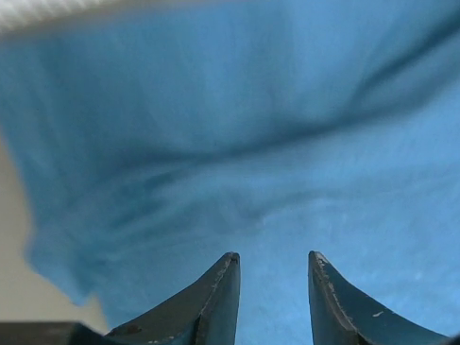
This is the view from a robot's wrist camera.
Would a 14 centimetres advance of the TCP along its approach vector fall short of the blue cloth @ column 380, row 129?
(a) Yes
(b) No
(b)
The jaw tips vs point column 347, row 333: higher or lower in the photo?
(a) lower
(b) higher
(b)
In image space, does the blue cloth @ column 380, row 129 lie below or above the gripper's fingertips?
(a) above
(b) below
(a)
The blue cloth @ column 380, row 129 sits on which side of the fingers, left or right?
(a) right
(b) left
(a)
